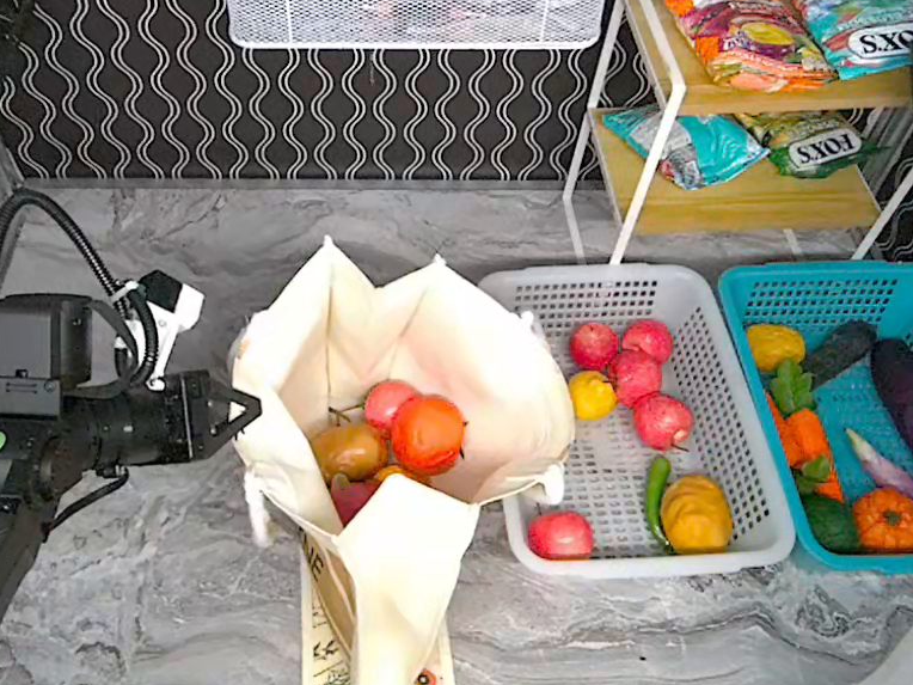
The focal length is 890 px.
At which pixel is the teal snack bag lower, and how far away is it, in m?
(688, 152), 1.010 m
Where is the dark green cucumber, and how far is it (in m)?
(834, 352), 1.021 m
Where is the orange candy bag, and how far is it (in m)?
(753, 40), 0.832 m
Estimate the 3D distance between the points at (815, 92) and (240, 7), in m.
0.563
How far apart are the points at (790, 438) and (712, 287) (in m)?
0.179
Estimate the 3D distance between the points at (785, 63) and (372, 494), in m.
0.555
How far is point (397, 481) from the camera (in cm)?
65.2
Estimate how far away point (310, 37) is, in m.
0.930
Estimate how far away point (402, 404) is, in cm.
92.0
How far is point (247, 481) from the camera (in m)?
0.678
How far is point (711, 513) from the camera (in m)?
0.878
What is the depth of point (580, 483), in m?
0.947
